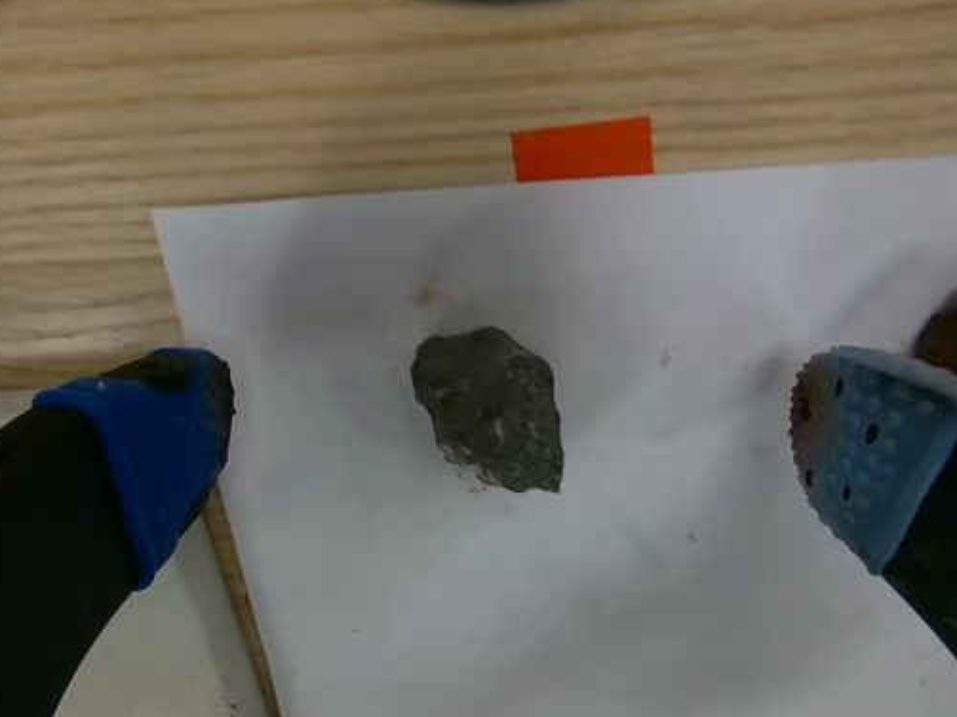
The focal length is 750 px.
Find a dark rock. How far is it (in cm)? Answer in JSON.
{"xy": [484, 388], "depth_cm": 11.2}
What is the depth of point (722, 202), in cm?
11.1
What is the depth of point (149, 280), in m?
0.124
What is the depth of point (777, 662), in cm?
15.3
